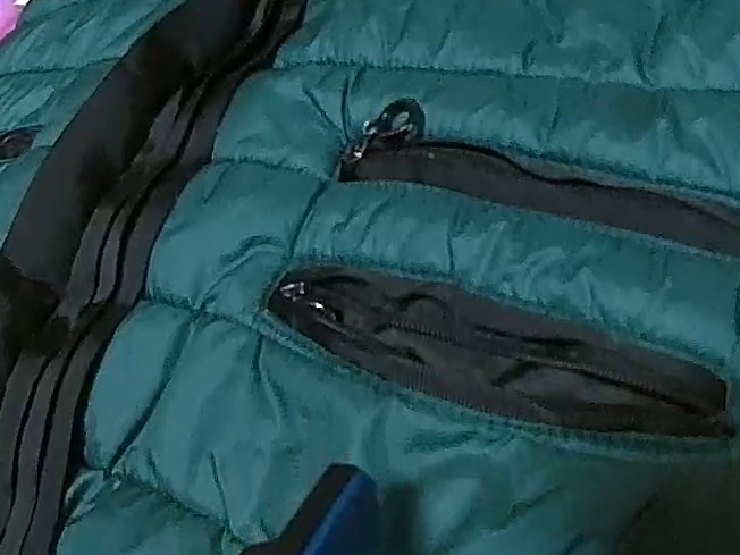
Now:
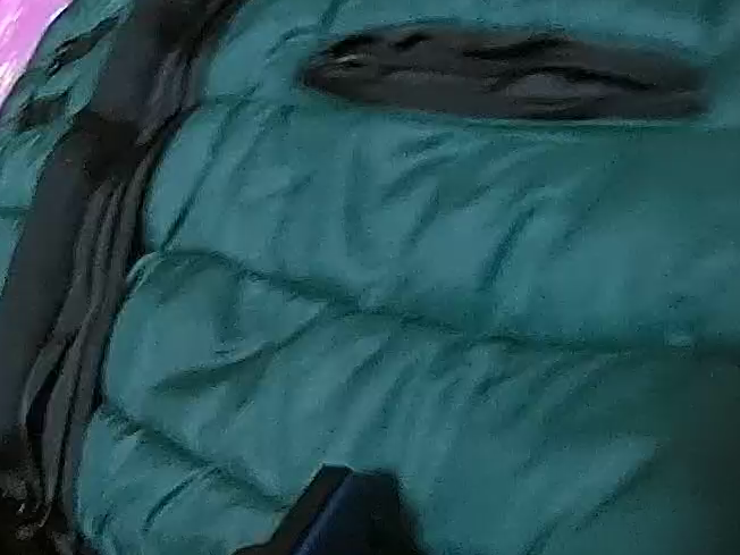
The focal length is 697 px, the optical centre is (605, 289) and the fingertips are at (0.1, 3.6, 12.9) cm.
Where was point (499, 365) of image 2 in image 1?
out of view
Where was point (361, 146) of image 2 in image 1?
[365, 424]
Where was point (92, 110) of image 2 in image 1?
[8, 260]
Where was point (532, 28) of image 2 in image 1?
[554, 315]
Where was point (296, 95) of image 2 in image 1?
[268, 326]
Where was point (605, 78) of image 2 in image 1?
[634, 388]
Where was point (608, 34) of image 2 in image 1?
[634, 332]
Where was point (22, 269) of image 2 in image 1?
out of view
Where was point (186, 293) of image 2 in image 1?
[156, 544]
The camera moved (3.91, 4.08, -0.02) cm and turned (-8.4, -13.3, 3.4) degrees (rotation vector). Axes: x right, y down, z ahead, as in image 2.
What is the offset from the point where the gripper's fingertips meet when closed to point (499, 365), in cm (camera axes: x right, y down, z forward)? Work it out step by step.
In image 1: out of view, so can't triangulate
Estimated depth ≈ 11.6 cm
Right of the camera = (x - centre x) * depth / focal length = (499 - 605) * 11.6 / 697 = -1.8 cm
Down from the camera = (y - centre y) * depth / focal length = (365 - 289) * 11.6 / 697 = 1.3 cm
From the fingertips = (right, down, depth) - fingertips = (-1.8, 1.3, 11.6) - (0.1, 3.6, 12.9) = (-1.9, -2.3, -1.3) cm
Would closing now pinch that exact spot? no
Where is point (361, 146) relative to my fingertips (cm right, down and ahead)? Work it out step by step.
In image 1: (365, 424)
Lens distortion: significant, but it mostly cancels in the depth
With the camera's turn undone = (365, 424) rotated by (8.4, 13.3, -3.4) degrees = (543, 324)
Disparity in x = 543 - 361 = 182 px
Pixels from centre = 543 - 605 = -62 px
Depth = (focal length * move right - pixels from centre * move ahead) / disparity = (697 * 3.91 - (-62) * (-0.02)) / 182 = (2725.27 - 1.24) / 182 = 2724.03 / 182 = 15.0 cm
Right of the camera ≈ -5.6 cm
Down from the camera ≈ -3.3 cm
From the fingertips = (right, down, depth) - fingertips = (-5.6, -3.3, 15.0) - (0.1, 3.6, 12.9) = (-5.7, -6.9, 2.1) cm
Would closing now pinch that exact spot? no
